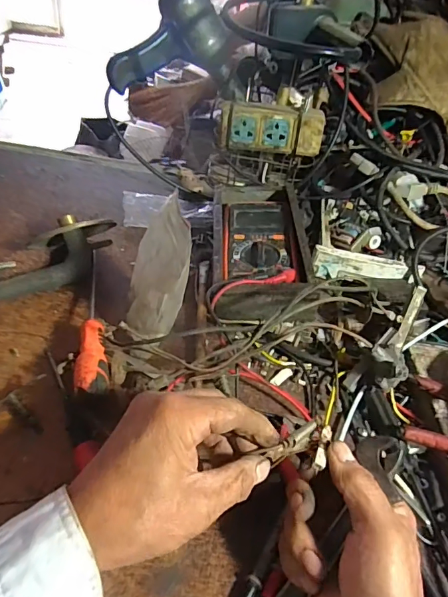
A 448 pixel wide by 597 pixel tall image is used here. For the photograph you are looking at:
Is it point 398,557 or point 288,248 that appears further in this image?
point 288,248

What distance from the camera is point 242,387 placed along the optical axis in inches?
16.54

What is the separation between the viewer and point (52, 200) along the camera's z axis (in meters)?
0.586

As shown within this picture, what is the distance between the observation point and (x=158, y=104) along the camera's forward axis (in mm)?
2036

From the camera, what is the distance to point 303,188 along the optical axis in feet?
2.086

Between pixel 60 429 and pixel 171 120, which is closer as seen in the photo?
pixel 60 429

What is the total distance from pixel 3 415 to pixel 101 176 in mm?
401

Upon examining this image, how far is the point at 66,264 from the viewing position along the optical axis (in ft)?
1.545

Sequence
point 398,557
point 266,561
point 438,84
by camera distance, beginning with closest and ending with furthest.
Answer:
point 398,557
point 266,561
point 438,84

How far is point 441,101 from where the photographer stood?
23.22 inches

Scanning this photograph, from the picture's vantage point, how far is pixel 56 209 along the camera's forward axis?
574 millimetres

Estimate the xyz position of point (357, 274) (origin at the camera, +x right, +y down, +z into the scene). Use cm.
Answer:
(16.2, -2.9, 53.4)

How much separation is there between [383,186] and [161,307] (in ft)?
1.114

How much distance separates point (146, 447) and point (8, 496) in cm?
15.5

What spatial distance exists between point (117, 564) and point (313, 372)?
26.5 centimetres

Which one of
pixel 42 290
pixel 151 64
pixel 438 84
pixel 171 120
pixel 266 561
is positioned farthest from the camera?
pixel 171 120

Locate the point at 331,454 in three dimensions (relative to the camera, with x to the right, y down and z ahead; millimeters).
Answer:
(71, 103, 290)

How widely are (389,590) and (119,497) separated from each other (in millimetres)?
154

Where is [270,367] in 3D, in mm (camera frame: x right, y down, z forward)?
(46, 69, 441)

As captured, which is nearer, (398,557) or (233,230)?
(398,557)

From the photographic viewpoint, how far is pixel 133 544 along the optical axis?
22.7 centimetres

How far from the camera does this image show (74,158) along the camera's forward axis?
674mm

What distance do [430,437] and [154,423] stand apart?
0.248m
